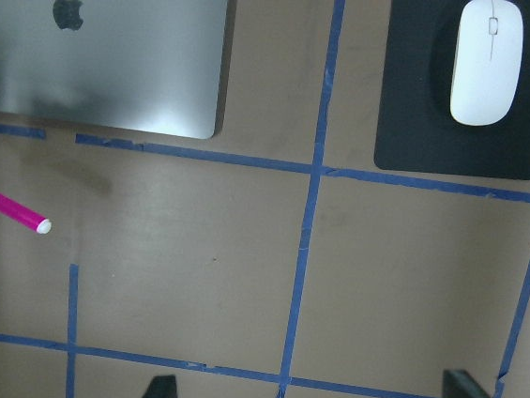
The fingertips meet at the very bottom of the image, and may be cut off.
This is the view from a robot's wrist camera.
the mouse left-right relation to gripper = right
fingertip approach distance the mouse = 247mm
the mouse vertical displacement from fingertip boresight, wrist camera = up 192mm
